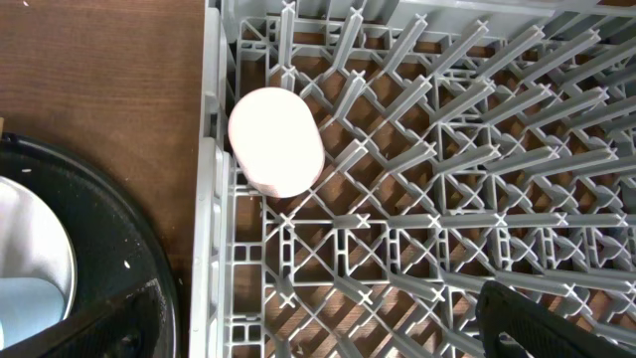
How much more must the gripper move forward for its fingers to be level with the light-blue cup? Give it in meters. Digits only. 0.11
Work out how much the end effector should move sideways and vertically to point at the light-blue cup. Give it in meters. Digits only. Use signs: + is right and down. -0.21, 0.11
